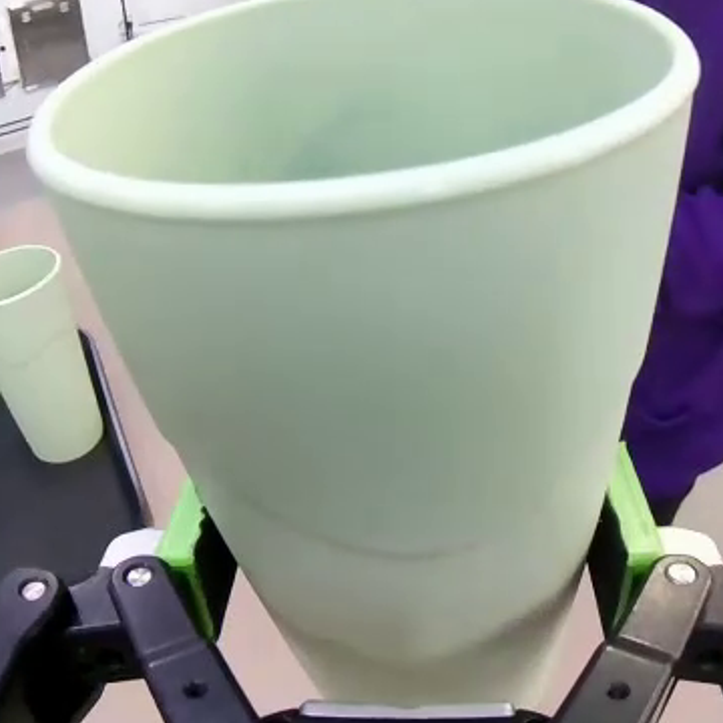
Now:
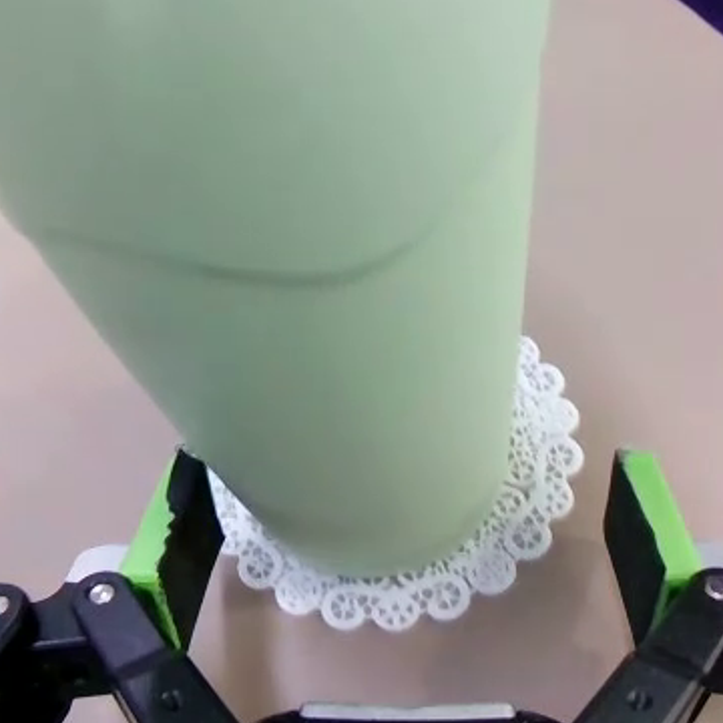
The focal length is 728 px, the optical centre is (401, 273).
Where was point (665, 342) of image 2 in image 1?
out of view
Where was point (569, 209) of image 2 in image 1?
[542, 679]
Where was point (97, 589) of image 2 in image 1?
on the gripper
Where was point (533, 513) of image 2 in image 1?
out of view
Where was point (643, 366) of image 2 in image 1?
out of view
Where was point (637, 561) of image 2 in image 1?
on the gripper
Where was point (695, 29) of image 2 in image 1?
hidden
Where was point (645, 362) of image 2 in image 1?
out of view
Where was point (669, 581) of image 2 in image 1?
on the gripper
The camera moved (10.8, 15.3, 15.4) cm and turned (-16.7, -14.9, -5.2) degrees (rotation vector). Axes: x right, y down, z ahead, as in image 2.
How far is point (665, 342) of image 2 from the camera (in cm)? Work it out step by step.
Same point in image 1: out of view, so can't triangulate
Depth ≈ 19.2 cm
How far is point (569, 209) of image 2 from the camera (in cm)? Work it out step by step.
Same point in image 1: (542, 679)
Lens distortion: too large to triangulate
Depth ≈ 23.5 cm
